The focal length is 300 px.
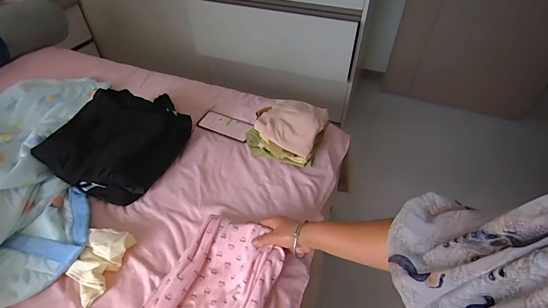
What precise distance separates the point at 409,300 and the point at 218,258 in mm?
346

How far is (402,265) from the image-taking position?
0.413 m

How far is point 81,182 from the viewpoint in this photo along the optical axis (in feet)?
2.317

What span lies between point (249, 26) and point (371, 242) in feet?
4.060

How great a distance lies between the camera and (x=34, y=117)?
0.867 metres

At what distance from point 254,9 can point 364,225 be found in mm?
1202

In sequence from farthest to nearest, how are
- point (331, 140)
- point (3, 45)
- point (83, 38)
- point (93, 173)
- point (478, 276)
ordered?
point (83, 38) > point (3, 45) > point (331, 140) > point (93, 173) > point (478, 276)

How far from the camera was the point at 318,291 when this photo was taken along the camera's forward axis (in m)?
0.898

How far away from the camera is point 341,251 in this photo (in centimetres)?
50.6

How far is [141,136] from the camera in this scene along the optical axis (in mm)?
734

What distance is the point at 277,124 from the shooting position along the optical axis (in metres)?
0.781

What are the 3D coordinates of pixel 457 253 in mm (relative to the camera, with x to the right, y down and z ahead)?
(211, 114, 349)

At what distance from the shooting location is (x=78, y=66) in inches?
45.35

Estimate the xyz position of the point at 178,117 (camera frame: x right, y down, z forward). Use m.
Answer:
(-0.267, -0.101, 0.847)

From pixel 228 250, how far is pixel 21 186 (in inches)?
19.27

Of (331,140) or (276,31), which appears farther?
(276,31)

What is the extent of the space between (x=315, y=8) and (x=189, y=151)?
0.849 meters

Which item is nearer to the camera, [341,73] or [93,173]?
[93,173]

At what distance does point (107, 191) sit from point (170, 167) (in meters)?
0.153

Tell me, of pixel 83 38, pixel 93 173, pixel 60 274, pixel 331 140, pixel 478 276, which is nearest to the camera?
pixel 478 276

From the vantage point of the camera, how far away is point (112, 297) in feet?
1.832

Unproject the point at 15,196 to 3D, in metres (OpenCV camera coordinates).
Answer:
(-0.568, 0.093, 0.670)
